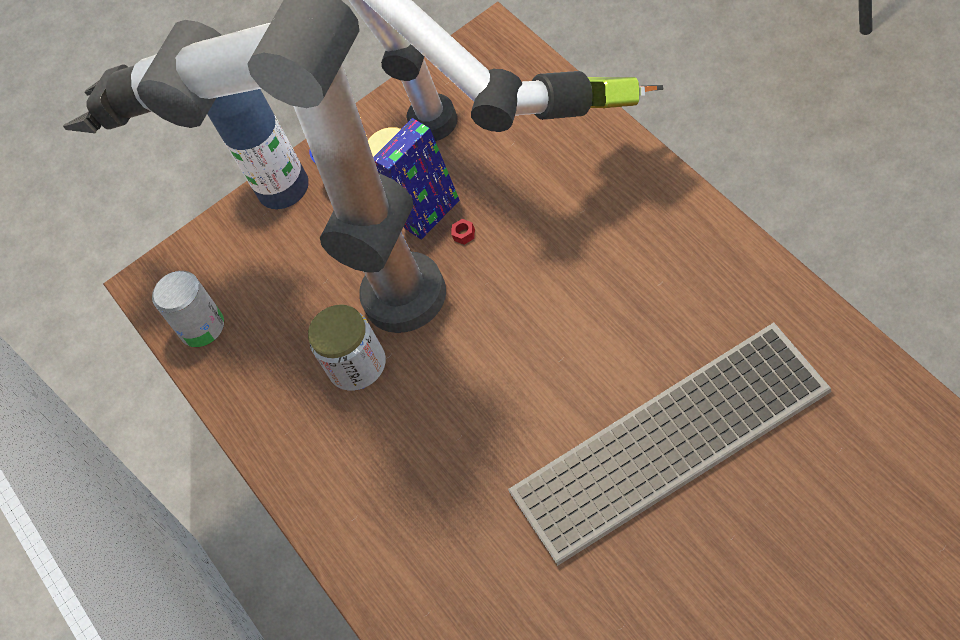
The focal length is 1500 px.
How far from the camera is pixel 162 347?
2318 millimetres

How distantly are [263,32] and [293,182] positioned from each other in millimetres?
604

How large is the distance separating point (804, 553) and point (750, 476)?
12.8 cm

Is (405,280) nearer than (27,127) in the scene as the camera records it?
Yes

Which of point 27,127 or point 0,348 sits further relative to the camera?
point 27,127

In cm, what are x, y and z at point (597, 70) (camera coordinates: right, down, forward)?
(26.9, -57.2, 344.1)

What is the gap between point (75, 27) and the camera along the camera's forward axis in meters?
3.942

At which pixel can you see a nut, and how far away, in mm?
[465, 236], 2272 mm

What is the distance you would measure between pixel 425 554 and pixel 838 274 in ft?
4.351

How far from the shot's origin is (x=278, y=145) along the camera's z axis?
7.584 ft

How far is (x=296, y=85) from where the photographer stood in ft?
5.748

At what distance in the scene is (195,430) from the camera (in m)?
3.176

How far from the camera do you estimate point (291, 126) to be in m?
3.574

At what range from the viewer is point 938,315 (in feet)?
9.542

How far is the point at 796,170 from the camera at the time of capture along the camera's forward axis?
124.62 inches

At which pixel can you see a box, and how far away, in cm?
(419, 175), 222.4 cm

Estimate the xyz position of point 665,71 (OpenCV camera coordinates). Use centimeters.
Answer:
(41.9, -56.1, 339.2)

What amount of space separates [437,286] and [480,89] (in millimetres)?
316

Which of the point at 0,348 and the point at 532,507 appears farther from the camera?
the point at 0,348
